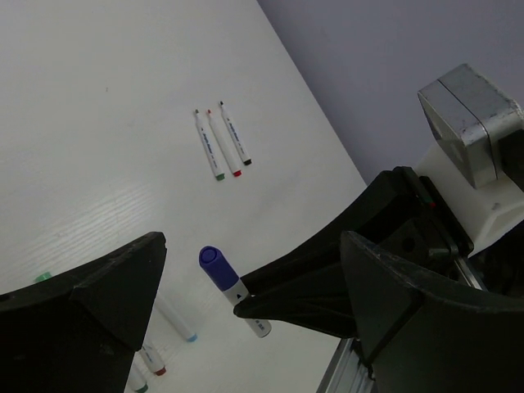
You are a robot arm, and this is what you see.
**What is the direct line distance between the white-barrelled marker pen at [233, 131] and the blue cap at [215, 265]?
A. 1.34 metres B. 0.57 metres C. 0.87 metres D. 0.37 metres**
D

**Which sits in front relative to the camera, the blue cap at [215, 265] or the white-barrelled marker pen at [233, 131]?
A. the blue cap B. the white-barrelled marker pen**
A

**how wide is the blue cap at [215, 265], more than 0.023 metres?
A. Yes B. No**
B

